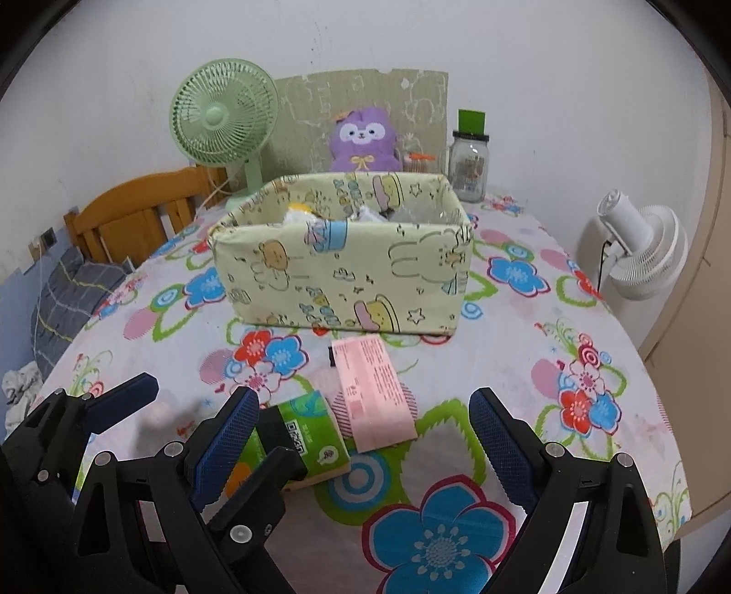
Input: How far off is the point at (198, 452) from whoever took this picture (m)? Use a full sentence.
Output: The camera is separated from the point at (198, 452) by 0.067 metres.
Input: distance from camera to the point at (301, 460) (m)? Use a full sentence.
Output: The camera sees the point at (301, 460) at a depth of 0.131 metres.
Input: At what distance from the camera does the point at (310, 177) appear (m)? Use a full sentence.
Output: The point at (310, 177) sits 0.290 metres from the camera.
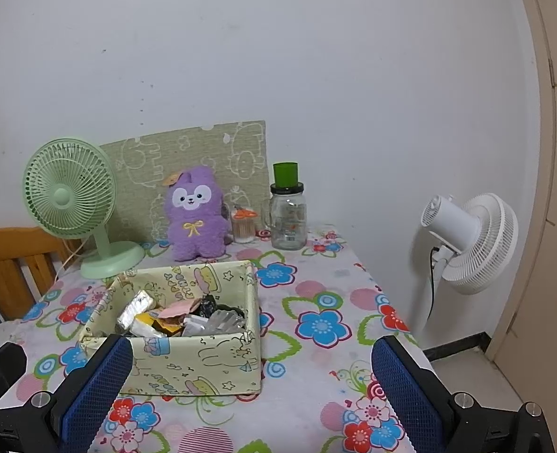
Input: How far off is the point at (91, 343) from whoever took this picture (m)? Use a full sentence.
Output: The camera is separated from the point at (91, 343) by 0.235 metres.
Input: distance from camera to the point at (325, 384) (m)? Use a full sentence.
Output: The camera sees the point at (325, 384) at a depth of 0.301 metres.
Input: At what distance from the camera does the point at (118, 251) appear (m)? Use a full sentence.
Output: The point at (118, 251) sits 0.631 metres from the camera.
